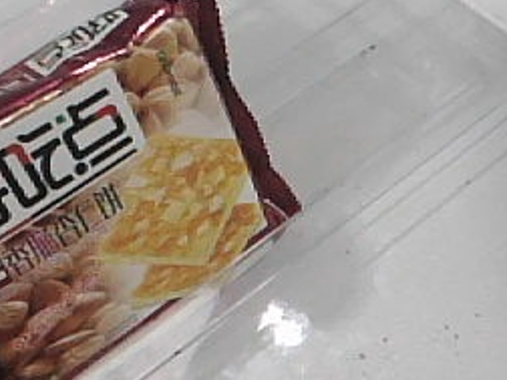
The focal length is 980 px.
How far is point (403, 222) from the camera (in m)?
0.46
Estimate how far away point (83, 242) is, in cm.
36.2
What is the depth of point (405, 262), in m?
0.44
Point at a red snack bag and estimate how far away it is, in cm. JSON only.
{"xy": [93, 183], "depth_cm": 35.4}
